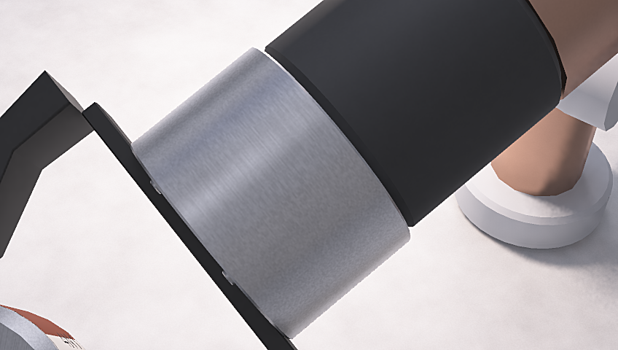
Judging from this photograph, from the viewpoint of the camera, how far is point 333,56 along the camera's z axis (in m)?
0.250

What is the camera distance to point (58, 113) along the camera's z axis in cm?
27.9

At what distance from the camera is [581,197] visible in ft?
2.233

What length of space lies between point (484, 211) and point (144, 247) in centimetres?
25.9

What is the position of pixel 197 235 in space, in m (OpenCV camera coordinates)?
(-0.029, 0.016, 0.239)

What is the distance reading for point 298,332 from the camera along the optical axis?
0.267 meters

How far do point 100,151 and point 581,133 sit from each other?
15.18 inches

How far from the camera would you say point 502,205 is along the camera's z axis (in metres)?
0.674

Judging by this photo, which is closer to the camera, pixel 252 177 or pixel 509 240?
pixel 252 177

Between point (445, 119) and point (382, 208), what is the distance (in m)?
0.030

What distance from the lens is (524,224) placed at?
2.196ft

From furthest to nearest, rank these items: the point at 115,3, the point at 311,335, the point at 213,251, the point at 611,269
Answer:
1. the point at 115,3
2. the point at 611,269
3. the point at 311,335
4. the point at 213,251

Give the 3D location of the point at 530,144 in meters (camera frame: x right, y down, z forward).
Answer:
(0.159, -0.022, 0.650)

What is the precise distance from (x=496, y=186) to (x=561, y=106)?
102 millimetres

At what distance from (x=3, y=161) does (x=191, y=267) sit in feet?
1.323

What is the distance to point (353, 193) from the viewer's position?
244 millimetres

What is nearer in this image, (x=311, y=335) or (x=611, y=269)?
(x=311, y=335)

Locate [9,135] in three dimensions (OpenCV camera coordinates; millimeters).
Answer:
(-92, -12, 279)

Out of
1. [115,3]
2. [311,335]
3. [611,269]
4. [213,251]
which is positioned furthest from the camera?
[115,3]

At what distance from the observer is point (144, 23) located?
0.884 metres

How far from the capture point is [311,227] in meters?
0.243

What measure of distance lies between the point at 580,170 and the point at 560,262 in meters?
0.070

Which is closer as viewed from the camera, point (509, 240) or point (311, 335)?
point (311, 335)
